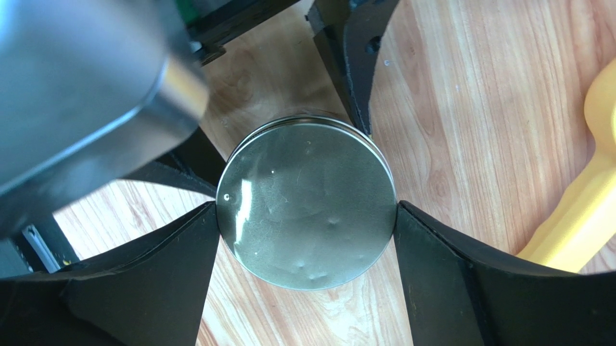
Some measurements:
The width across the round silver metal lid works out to 7.9cm.
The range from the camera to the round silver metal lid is 13.6cm.
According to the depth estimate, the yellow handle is 16.9cm from the camera.
